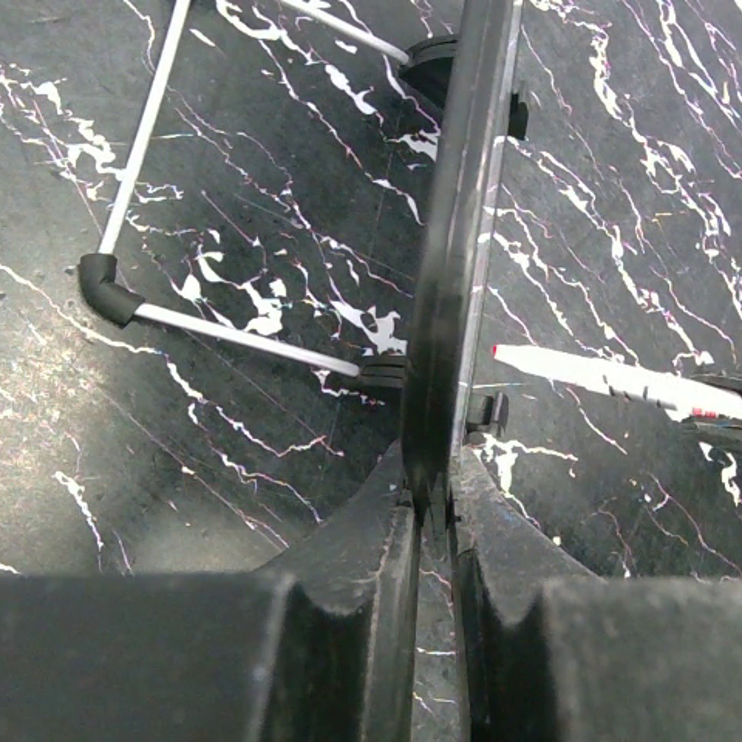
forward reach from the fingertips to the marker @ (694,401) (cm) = 3.9
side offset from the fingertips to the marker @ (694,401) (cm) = right 7.6
